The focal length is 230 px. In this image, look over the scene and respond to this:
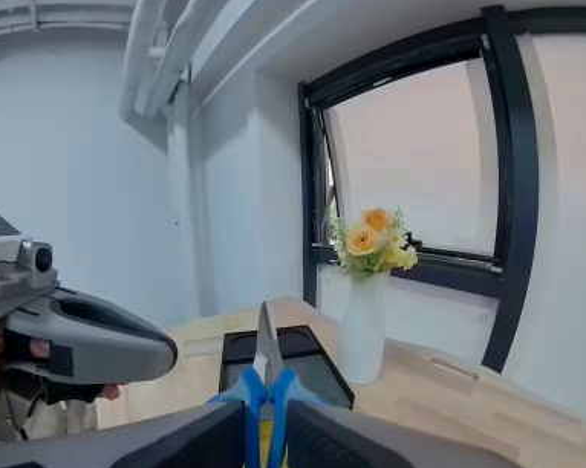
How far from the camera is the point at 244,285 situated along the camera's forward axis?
49.08 inches

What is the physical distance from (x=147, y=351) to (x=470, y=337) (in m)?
1.00

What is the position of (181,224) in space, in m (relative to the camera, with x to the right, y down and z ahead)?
(-0.740, -0.088, 1.459)

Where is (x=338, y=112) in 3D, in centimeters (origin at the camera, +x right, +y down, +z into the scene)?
(25.1, -65.9, 123.5)

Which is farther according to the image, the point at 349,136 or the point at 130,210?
the point at 130,210

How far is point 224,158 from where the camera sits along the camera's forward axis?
1384 millimetres

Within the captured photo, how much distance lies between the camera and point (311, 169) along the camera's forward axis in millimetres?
1238

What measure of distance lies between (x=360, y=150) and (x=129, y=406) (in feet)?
4.38

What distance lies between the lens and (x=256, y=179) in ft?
3.57

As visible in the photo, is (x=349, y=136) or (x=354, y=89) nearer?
(x=354, y=89)

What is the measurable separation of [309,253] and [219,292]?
30.36 inches

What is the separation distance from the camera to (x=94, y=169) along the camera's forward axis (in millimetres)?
1389

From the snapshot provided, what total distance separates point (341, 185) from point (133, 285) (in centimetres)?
164.6

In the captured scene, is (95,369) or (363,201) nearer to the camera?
(95,369)

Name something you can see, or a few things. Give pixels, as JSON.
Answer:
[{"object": "scissors", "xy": [265, 380]}]

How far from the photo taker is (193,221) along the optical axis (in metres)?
1.54

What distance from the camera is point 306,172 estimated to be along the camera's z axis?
1.23 meters

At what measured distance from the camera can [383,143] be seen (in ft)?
3.55
